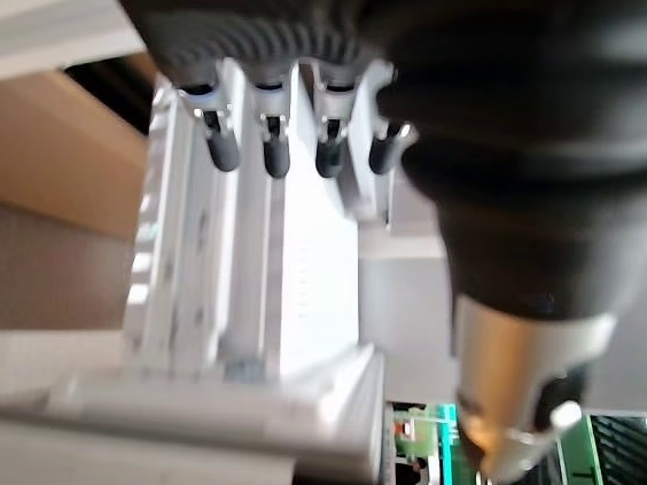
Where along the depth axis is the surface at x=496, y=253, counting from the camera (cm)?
6.9
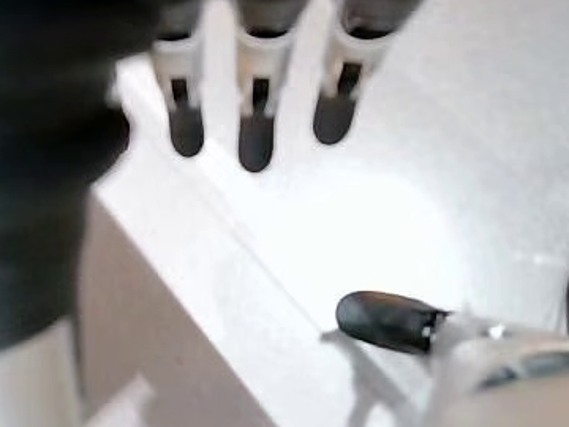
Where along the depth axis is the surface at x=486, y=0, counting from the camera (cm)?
74.9
